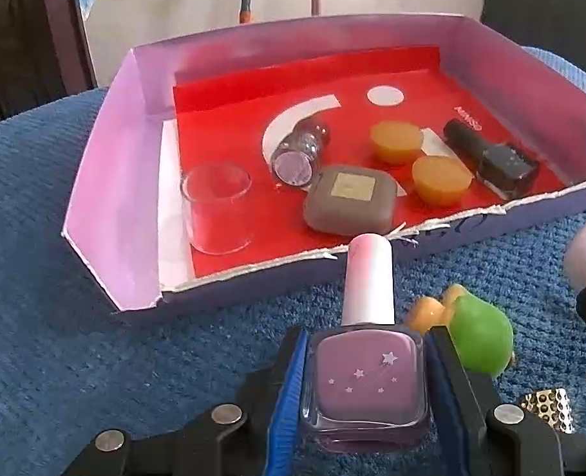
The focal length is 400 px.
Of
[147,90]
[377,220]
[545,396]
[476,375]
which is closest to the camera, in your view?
[476,375]

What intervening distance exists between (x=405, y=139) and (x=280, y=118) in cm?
10.6

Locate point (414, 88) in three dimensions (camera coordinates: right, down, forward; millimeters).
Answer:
(107, -138, 333)

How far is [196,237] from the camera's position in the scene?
21.2 centimetres

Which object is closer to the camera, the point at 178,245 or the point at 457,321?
the point at 457,321

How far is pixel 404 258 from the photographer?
0.20 meters

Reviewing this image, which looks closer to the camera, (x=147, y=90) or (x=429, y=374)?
(x=429, y=374)

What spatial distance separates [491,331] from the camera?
0.14 metres

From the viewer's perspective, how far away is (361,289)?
0.13 meters

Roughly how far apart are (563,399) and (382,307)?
9.0 centimetres

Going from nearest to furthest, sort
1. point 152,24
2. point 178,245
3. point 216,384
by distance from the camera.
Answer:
point 216,384 → point 178,245 → point 152,24

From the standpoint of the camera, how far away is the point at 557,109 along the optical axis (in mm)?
238

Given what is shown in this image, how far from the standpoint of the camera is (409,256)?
197 mm

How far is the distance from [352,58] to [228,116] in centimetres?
12.3

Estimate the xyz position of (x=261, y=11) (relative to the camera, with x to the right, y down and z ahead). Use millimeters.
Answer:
(-134, -744, 1169)

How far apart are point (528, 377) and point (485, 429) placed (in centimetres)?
11.3

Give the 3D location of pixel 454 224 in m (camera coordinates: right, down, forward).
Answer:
(0.076, -0.006, 0.176)

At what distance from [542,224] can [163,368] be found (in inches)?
9.25

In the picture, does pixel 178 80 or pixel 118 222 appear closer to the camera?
pixel 118 222

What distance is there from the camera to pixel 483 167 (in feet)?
0.78

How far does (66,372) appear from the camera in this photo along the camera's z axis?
173mm

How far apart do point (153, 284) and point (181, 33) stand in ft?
4.02

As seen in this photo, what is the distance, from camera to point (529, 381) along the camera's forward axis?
0.498 ft
